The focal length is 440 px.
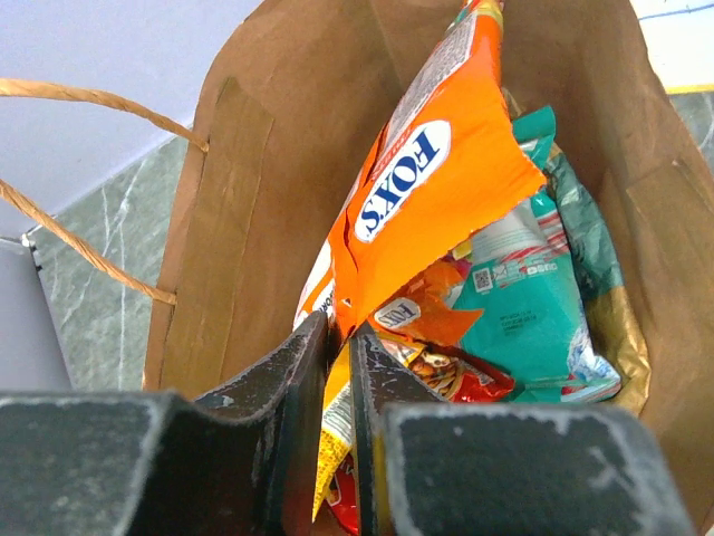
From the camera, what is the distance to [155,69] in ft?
1.491

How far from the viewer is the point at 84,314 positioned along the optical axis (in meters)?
0.509

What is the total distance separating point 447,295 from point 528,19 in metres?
0.144

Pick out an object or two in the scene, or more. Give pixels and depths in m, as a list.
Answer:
- red packet (474, 382): 0.240 m
- teal packet (524, 318): 0.230 m

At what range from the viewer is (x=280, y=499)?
7.1 cm

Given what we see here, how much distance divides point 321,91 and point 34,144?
383mm

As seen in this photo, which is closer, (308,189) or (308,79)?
(308,79)

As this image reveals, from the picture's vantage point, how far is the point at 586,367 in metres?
0.221

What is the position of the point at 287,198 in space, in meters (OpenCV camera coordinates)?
(-0.043, -0.045, 0.274)

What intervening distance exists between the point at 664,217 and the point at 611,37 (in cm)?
7.9

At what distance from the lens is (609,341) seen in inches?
8.93

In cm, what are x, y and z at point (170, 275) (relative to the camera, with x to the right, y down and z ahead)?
(-8.1, 0.2, 19.1)

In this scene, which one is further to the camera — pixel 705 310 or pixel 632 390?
pixel 632 390

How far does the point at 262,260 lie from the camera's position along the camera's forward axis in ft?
0.843

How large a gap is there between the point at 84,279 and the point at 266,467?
0.555 metres

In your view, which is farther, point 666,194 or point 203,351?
point 203,351

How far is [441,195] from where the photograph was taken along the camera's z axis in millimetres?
106

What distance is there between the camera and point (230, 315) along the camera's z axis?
0.753 ft
